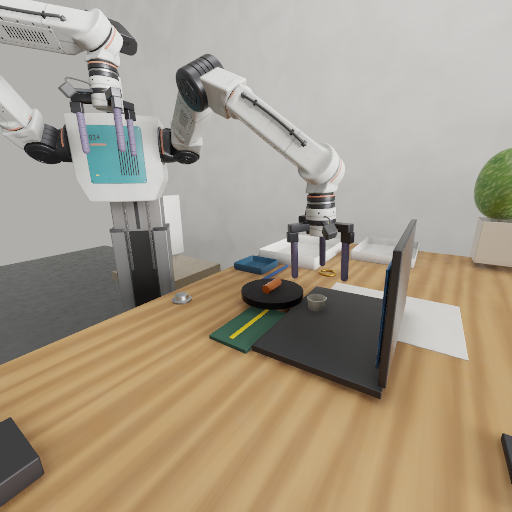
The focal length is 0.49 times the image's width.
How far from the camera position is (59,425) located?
37.3cm

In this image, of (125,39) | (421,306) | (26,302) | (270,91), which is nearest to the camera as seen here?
(421,306)

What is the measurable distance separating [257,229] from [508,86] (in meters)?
1.946

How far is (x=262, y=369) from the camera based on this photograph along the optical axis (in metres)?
0.479

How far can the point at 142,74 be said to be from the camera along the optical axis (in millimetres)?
3015

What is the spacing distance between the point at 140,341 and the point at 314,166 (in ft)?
1.735

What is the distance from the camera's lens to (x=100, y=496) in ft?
0.945

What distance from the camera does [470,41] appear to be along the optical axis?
4.955 feet

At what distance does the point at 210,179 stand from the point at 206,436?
2.722 m

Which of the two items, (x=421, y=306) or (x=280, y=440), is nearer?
(x=280, y=440)

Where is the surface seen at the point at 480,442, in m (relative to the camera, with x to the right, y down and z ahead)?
(0.294, 0.244, 0.343)

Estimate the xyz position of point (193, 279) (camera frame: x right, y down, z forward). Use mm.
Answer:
(-403, 152, 1692)

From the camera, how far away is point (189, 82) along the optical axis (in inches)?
24.93

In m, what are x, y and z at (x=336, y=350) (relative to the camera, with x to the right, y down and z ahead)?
(0.154, 0.180, 0.501)

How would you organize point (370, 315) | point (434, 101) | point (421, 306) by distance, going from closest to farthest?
point (370, 315), point (421, 306), point (434, 101)

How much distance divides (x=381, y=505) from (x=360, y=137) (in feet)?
6.925

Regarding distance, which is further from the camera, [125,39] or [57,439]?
[125,39]

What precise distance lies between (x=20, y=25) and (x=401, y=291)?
0.941 m

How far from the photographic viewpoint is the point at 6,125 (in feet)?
2.638

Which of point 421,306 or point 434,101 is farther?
point 434,101

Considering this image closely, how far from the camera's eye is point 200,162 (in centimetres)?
284.4

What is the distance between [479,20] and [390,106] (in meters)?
0.552

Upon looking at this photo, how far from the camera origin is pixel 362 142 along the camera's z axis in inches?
76.24
